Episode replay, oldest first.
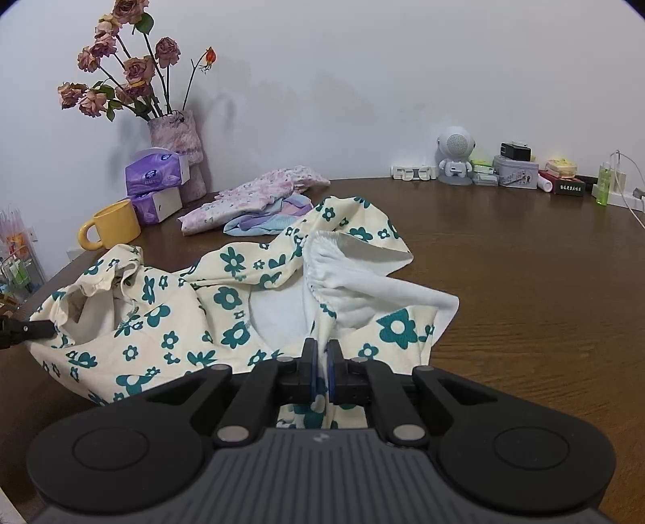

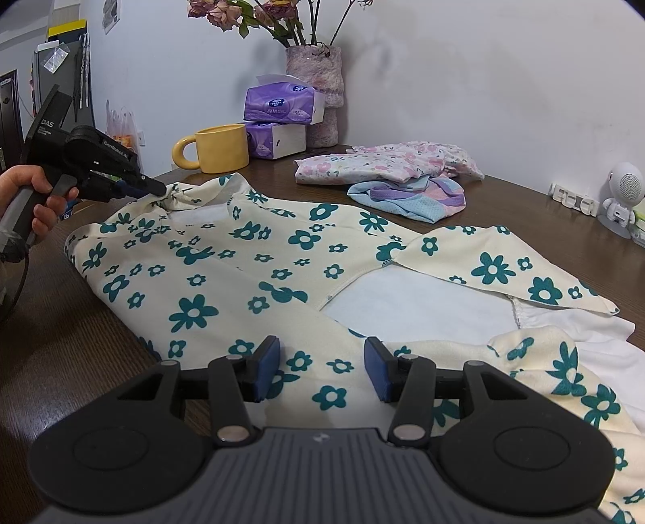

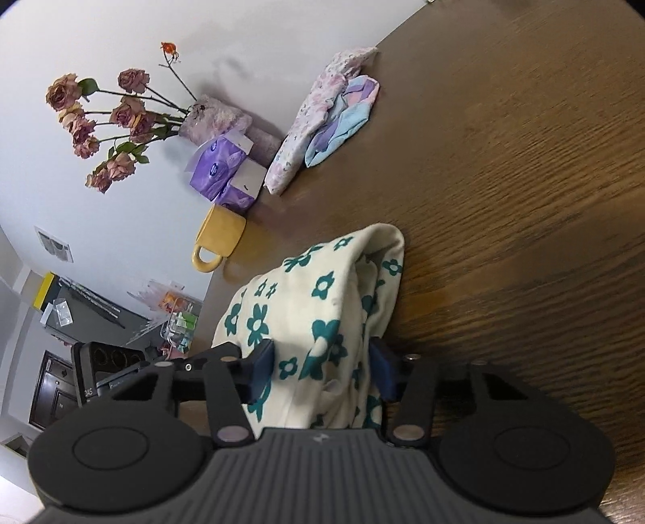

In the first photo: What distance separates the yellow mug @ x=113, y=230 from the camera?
Approximately 503 mm

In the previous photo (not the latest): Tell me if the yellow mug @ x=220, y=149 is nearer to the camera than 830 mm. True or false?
True

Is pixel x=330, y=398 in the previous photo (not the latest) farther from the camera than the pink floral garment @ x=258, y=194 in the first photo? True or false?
False

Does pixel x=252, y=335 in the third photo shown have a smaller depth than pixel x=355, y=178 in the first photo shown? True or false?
True

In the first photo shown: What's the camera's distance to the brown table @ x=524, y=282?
Approximately 281 mm

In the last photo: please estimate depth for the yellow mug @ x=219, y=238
Approximately 581 mm

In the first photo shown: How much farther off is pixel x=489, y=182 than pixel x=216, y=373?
Approximately 502 mm

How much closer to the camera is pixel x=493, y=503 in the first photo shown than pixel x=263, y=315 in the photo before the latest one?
149 mm

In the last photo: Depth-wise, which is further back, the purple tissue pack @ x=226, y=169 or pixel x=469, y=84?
The purple tissue pack @ x=226, y=169

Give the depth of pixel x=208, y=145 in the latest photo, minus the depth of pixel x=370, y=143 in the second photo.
-93 mm

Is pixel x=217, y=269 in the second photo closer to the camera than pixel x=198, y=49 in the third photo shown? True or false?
True

